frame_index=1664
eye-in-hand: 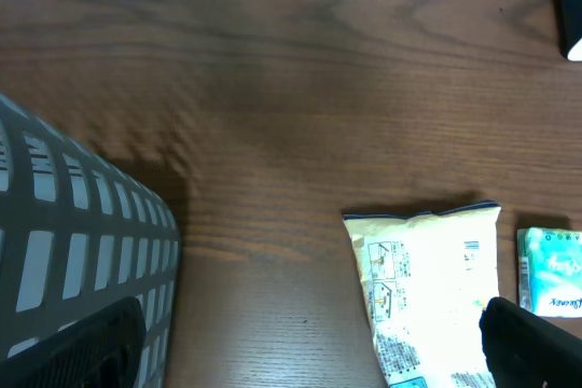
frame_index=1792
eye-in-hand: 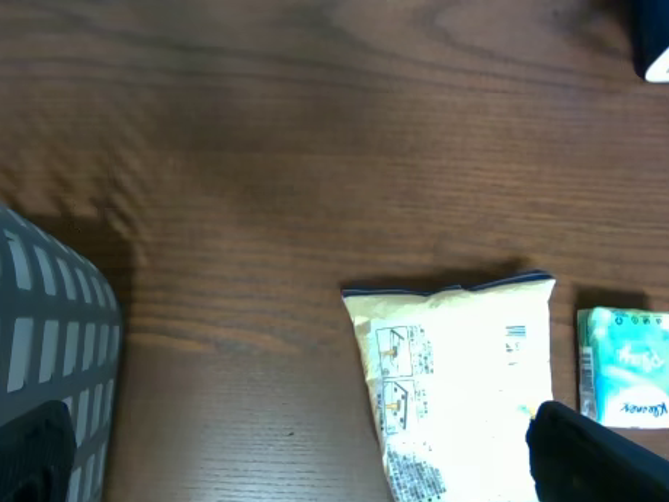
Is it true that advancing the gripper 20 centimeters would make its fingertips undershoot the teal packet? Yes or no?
no
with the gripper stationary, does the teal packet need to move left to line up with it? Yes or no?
yes
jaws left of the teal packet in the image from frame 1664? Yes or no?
yes
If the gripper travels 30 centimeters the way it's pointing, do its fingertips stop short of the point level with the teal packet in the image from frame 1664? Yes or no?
no
